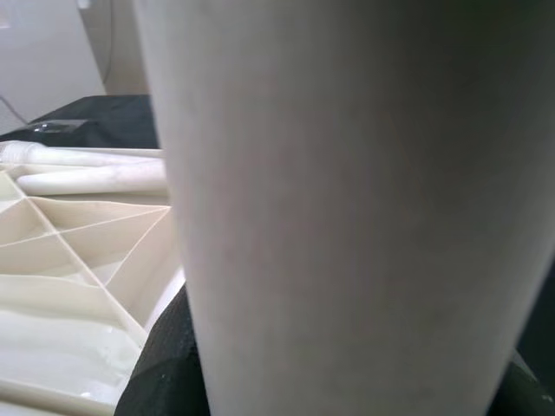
Is point column 440, row 44 nearer than 7 cm to the camera or not?
1. No
2. Yes
2.
Compute the depth of point column 374, row 205 in camera coordinates.
1. 4.7 cm
2. 2.9 cm
3. 7.6 cm
4. 12.3 cm
1.
How far into the scene is point column 336, row 167, counting from the camera?
1. 2.5 cm
2. 4.6 cm
3. 8.7 cm
4. 1.3 cm
2.
farther from camera: point column 173, row 311 than point column 395, row 51?
1. No
2. Yes
2.
For the log: distance between point column 173, row 311 and point column 374, row 205?
1. 2.8 cm
2. 4.3 cm
3. 6.5 cm
2.
